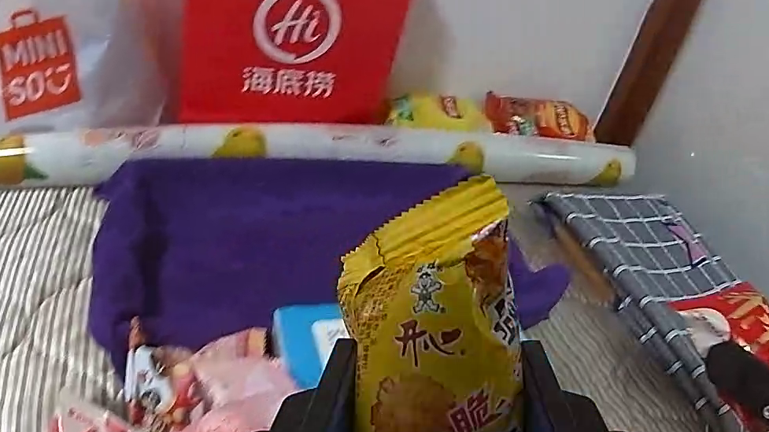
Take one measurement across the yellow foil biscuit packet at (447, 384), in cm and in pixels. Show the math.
Real span: about 3.4 cm
Edge pixels: (356, 392), (520, 378)
Span in the image = sqrt((520 - 356)^2 + (392 - 378)^2) = 165 px
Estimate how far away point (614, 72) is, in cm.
77.5
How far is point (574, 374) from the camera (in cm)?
37.7
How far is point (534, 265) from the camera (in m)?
0.489
